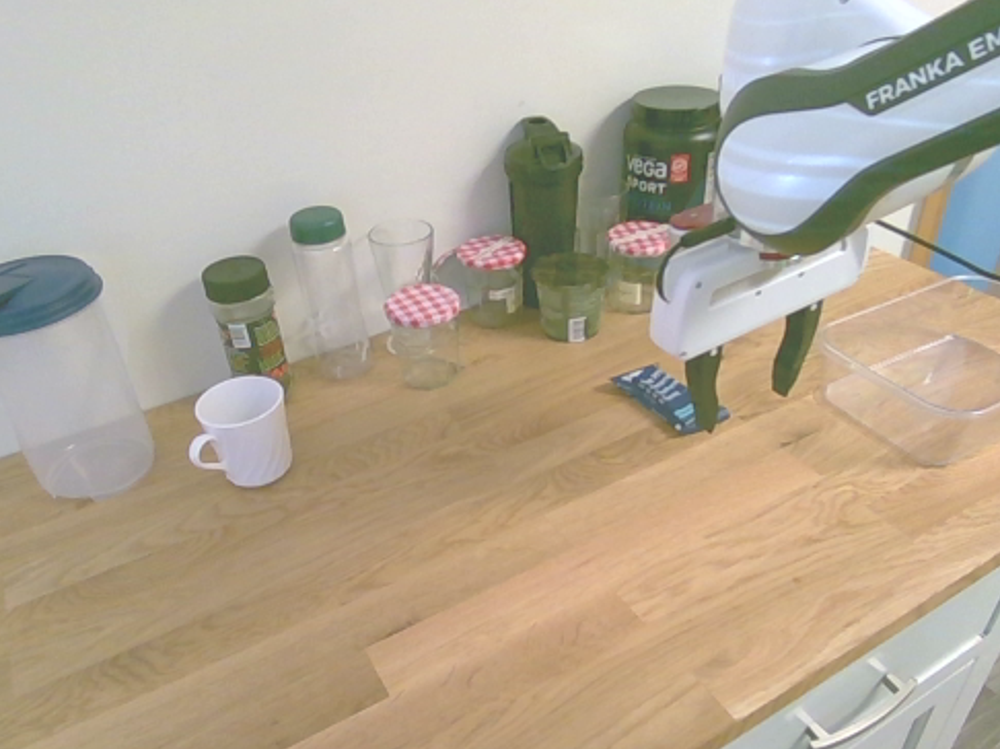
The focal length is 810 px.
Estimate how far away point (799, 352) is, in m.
0.70
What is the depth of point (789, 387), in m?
0.72
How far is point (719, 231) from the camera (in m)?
0.58
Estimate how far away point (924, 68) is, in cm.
36.3
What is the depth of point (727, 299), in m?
0.60
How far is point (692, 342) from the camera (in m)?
0.61
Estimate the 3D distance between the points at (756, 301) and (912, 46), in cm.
26.8
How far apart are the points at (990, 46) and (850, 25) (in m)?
0.16
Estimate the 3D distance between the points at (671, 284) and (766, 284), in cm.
8.5
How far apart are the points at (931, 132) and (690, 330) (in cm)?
24.4
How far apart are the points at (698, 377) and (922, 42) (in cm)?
33.4
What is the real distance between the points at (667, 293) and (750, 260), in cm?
6.5
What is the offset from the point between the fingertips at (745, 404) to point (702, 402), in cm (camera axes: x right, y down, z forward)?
-4.7, -0.1, -3.3
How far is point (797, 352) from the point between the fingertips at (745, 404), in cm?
6.1
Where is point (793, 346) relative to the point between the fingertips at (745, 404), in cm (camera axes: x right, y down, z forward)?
3.4, -4.9, -2.1
